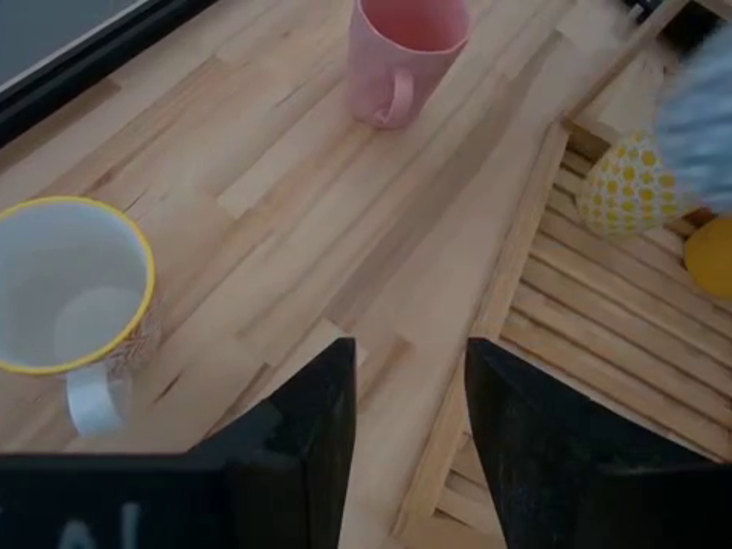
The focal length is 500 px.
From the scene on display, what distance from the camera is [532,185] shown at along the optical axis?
433 millimetres

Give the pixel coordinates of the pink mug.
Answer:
(401, 44)

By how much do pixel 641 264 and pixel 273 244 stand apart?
1.078 feet

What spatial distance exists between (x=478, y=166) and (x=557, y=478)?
40.6cm

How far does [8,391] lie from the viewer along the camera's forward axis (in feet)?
0.99

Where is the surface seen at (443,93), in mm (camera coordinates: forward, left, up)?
(468, -73, 171)

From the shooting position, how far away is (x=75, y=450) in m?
0.30

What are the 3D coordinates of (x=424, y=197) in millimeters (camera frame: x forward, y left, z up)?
(421, -50, 65)

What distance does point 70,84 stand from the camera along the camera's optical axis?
1.226 ft

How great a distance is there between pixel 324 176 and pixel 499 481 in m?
0.34

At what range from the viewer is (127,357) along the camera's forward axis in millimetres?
253

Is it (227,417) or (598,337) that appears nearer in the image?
(227,417)

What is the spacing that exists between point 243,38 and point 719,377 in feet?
1.68

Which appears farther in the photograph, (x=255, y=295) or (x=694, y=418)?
(x=694, y=418)

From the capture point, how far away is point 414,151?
17.15 inches

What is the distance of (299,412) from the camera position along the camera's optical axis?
71mm

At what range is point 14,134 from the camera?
0.36m

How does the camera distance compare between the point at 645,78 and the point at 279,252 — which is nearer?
the point at 279,252
